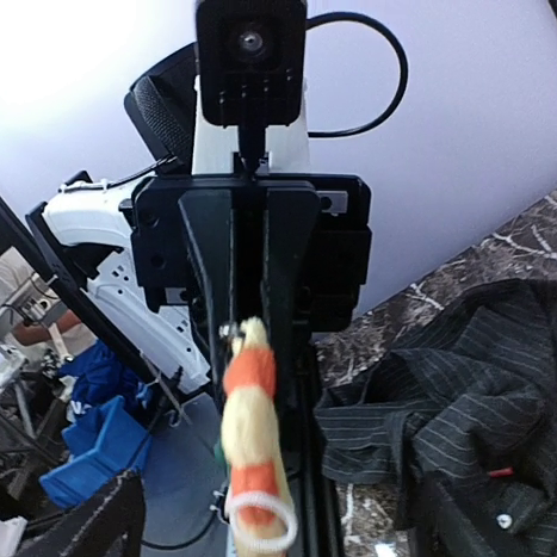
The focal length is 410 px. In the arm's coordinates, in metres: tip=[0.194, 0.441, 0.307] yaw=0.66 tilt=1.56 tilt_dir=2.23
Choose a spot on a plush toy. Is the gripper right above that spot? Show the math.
Plush toy: at (260, 506)
Spot straight below the gripper: below the image
Error right in the image ≈ 0.005 m
Error up in the image ≈ -0.014 m (measured in the arm's xy plane; from this camera angle, the point appears above the landing spot)
Image right, in the arm's axes = (cos(yaw), sin(yaw)) = (cos(0.66), sin(0.66)) = (0.790, 0.613)
Image up, in the arm's axes = (-sin(yaw), cos(yaw)) = (-0.613, 0.790)
Move = error right × image right + error up × image up = 0.005 × (0.790, 0.613) + (-0.014) × (-0.613, 0.790) = (0.013, -0.008) m
Goal = tip + move = (0.194, 0.441) + (0.013, -0.008) = (0.207, 0.433) m
Distance to move = √(0.013² + (-0.008)²) = 0.015 m
Lined up (within 0.02 m)? 0.015 < 0.02, so yes
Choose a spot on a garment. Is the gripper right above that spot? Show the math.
Garment: at (512, 381)
Spot straight below the gripper: below the image
Error right in the image ≈ 0.105 m
Error up in the image ≈ 0.187 m
Image right, in the arm's axes = (cos(yaw), sin(yaw)) = (cos(0.66), sin(0.66)) = (0.790, 0.613)
Image up, in the arm's axes = (-sin(yaw), cos(yaw)) = (-0.613, 0.790)
Move = error right × image right + error up × image up = 0.105 × (0.790, 0.613) + 0.187 × (-0.613, 0.790) = (-0.032, 0.212) m
Goal = tip + move = (0.194, 0.441) + (-0.032, 0.212) = (0.162, 0.653) m
Distance to move = √((-0.032)² + 0.212²) = 0.214 m
Lined up (within 0.02 m)? 0.214 ≥ 0.02, so no
